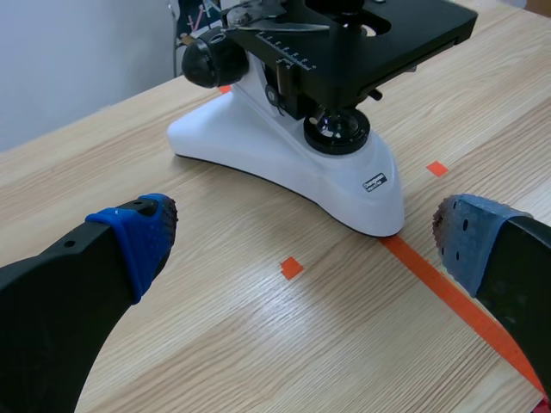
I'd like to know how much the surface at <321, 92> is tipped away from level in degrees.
86°.
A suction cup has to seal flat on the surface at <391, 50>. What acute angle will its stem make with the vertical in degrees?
4°.
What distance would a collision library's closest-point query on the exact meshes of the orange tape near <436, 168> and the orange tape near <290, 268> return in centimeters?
19.5cm.
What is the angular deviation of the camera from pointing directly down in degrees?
37°.
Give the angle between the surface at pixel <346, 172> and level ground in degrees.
30°.
